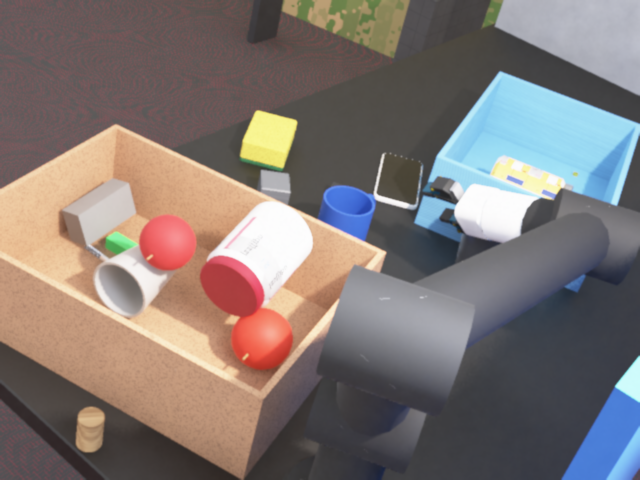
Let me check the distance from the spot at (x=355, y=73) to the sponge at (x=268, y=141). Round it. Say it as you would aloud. eight feet
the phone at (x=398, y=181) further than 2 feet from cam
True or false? true
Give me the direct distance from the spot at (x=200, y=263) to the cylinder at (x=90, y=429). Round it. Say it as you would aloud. one foot
